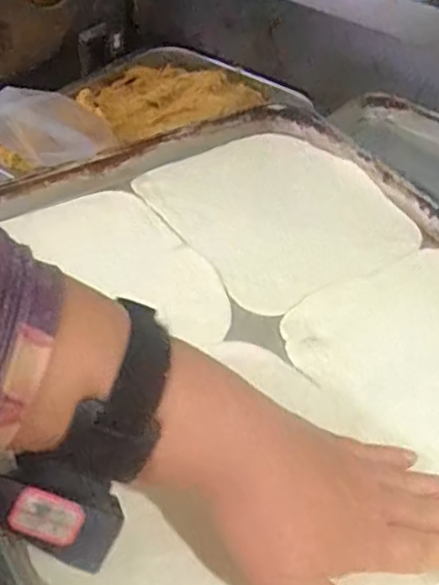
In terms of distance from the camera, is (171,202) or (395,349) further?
(171,202)

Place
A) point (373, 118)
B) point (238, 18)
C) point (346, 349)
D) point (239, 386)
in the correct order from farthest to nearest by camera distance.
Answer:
point (238, 18)
point (373, 118)
point (346, 349)
point (239, 386)

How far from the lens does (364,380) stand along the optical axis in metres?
0.425

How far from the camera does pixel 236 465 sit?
0.273 m

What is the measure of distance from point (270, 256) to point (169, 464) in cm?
25.5

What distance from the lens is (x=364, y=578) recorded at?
0.326 meters

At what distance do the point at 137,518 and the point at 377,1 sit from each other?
0.638m

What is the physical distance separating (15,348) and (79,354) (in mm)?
25

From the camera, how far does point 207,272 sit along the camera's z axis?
18.72 inches

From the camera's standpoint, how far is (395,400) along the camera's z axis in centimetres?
41.7

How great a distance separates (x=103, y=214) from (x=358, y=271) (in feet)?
0.663

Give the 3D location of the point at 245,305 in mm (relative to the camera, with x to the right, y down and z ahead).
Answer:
(19, 9, 461)

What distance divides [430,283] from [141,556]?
0.289 m

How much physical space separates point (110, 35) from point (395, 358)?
0.643 metres

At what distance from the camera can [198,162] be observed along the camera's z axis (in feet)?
1.889

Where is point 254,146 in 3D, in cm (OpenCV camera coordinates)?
(3.3, -13.8, 60.1)

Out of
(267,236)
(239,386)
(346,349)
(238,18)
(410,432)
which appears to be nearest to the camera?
(239,386)

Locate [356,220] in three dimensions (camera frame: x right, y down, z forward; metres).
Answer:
(0.114, -0.061, 0.540)

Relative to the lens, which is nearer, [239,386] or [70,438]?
[70,438]

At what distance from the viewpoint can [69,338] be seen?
253mm

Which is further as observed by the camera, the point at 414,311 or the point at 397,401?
the point at 414,311

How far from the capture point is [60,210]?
1.676 feet

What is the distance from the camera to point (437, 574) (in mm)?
335
